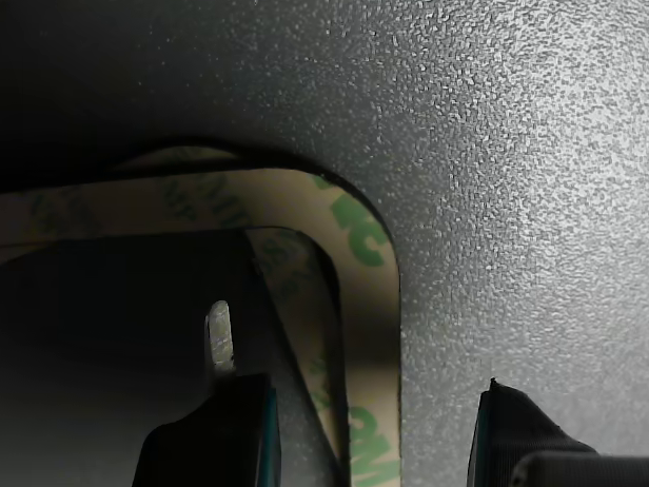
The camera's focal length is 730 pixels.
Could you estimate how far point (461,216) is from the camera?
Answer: 13.7 cm from the camera.
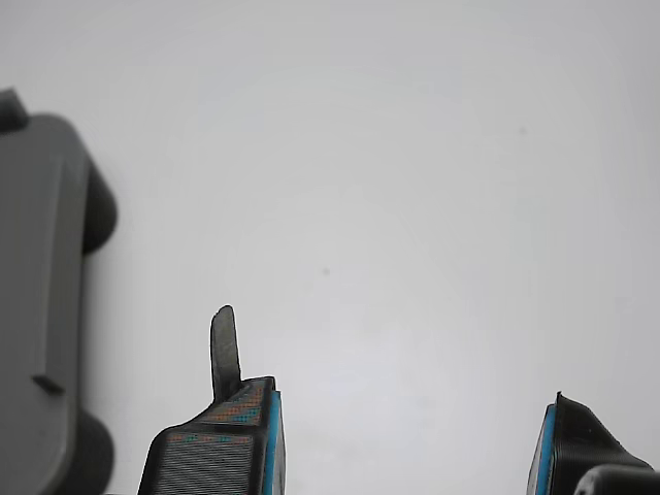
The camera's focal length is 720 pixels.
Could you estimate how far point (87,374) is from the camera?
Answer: 29.1 cm from the camera.
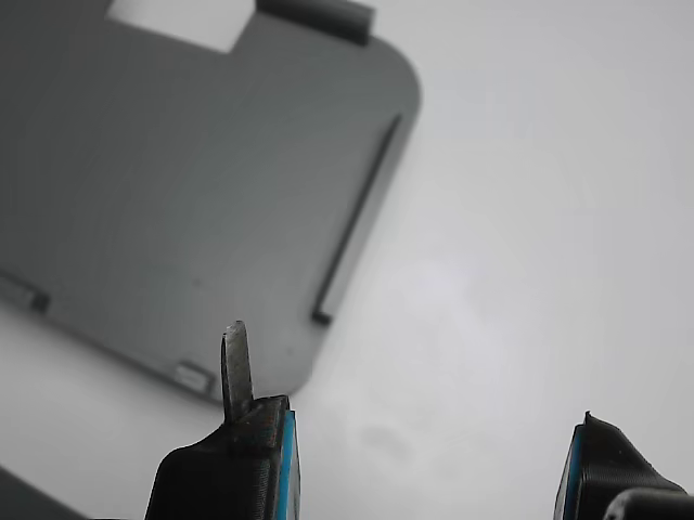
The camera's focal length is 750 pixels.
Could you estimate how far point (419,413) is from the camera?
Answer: 32.8 cm from the camera.
